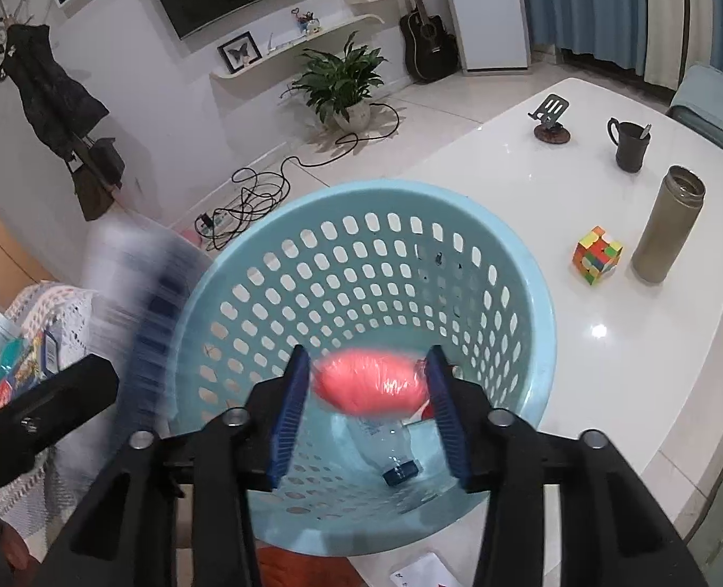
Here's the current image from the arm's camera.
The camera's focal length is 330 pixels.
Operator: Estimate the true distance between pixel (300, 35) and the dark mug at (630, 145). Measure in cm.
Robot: 167.1
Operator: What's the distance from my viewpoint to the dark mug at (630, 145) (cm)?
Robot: 43.8
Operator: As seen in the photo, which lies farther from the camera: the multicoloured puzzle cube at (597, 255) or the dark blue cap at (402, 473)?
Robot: multicoloured puzzle cube
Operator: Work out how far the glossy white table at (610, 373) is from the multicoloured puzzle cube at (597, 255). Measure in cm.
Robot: 16.8
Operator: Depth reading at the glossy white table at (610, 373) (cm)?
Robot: 33.0
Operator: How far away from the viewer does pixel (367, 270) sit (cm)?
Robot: 33.8
